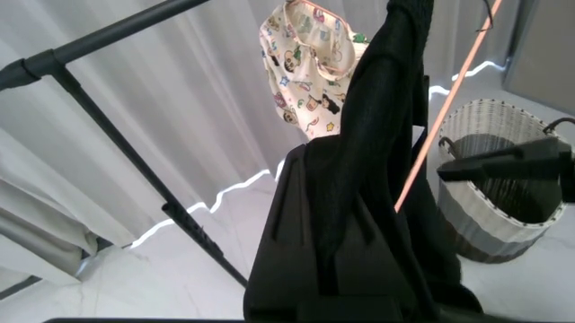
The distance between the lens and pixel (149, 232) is 165 cm.
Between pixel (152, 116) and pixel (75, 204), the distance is 57 cm.
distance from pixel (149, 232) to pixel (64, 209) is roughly 43 cm
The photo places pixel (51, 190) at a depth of 128 cm.
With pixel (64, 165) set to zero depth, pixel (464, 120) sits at -18 cm.
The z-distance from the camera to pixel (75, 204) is 136 cm.
